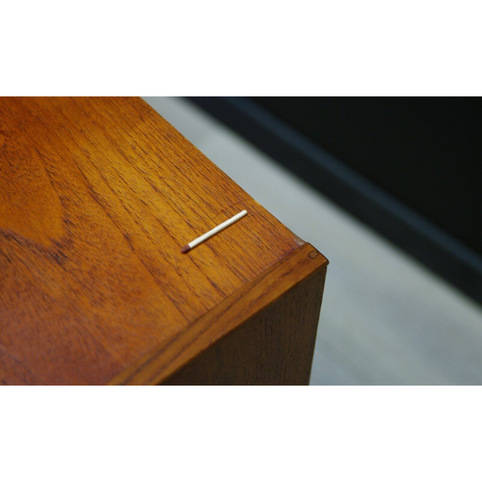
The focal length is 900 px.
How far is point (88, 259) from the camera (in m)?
0.478
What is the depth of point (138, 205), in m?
0.503
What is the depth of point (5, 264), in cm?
47.7
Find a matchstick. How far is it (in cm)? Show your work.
Pixel: (212, 231)
Edges: (181, 251), (246, 211)
Size in pixels = √((246 - 181)² + (251 - 211)²) = 76 px
Actual size ≈ 4.2 cm
Distance = focal length · actual size / size in pixels = 900 · 4.2 / 76 = 49.7 cm
